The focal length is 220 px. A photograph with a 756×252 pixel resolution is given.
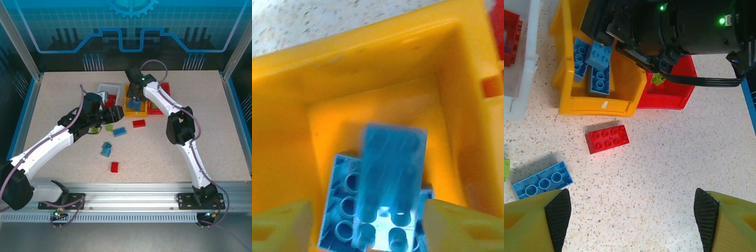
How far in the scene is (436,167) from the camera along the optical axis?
15.3 cm

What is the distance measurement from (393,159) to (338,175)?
42 mm

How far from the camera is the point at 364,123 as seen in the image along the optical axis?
0.161 metres

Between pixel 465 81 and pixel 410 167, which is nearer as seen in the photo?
pixel 465 81

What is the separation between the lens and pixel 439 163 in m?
0.153

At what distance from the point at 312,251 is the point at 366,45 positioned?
0.467ft

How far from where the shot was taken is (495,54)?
78mm

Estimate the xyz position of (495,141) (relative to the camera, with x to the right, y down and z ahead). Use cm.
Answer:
(4.1, 0.5, 7.8)

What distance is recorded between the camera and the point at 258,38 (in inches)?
6.99

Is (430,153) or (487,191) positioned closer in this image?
(487,191)

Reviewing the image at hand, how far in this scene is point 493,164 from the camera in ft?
0.259

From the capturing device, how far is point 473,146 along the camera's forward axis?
9.7cm

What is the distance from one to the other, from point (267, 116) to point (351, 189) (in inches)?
2.61

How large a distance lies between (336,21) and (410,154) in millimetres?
120

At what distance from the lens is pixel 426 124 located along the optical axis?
6.08 inches

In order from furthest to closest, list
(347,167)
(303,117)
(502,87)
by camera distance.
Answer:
(303,117), (347,167), (502,87)

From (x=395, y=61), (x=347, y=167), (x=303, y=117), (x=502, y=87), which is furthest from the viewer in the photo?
(x=303, y=117)

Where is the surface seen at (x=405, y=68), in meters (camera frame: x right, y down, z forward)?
(0.015, -0.032, 0.123)

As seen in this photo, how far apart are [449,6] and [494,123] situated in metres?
0.044

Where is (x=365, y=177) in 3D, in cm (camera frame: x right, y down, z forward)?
(-0.7, 2.8, 11.9)

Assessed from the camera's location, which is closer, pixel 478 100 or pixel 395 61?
pixel 478 100

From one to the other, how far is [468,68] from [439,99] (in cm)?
7.1

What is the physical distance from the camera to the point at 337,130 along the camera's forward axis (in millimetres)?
164
